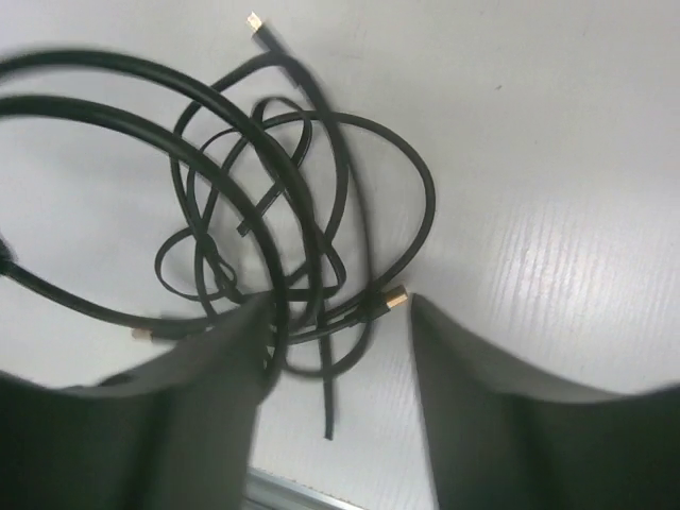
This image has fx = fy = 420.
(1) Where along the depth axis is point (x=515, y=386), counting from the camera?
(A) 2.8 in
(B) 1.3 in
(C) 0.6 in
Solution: A
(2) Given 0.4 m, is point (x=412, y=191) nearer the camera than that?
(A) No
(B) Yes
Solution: B
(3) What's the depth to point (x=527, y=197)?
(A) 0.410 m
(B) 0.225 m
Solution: B
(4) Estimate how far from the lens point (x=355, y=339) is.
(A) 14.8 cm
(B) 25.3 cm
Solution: B
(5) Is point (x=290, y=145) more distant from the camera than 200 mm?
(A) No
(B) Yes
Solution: B
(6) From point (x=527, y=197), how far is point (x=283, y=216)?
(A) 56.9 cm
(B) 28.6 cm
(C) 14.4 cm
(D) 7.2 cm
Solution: C
